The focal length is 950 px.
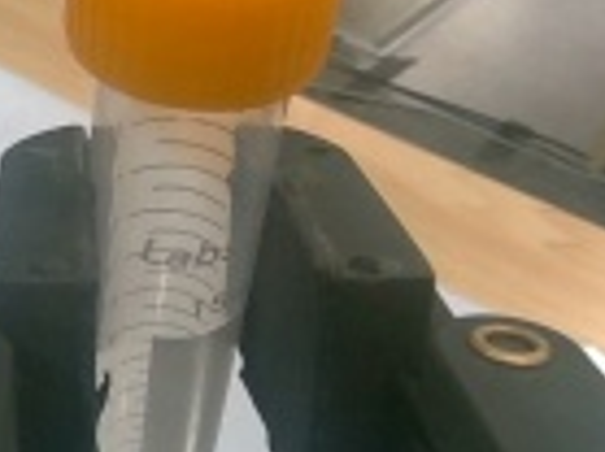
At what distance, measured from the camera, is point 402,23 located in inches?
77.57

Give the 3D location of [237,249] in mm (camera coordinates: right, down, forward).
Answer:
(-6, 2, 78)

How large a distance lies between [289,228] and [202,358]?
15mm

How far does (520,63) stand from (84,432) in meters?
1.92

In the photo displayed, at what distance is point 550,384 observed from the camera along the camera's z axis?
7.2 cm

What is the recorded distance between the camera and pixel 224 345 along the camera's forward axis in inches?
3.44

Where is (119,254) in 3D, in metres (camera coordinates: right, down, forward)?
(-0.015, 0.002, 0.077)

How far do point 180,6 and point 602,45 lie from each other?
2.08 metres

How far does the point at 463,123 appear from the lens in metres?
1.71

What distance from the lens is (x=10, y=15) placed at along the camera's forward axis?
1.634ft

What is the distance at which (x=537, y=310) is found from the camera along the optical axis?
387 millimetres

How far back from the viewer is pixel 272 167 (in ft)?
0.25

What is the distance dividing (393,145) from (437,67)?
144.6 centimetres

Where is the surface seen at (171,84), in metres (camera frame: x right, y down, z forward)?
(-0.009, -0.009, 0.062)

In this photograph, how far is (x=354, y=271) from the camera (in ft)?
0.25

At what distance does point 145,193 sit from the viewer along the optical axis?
0.07m
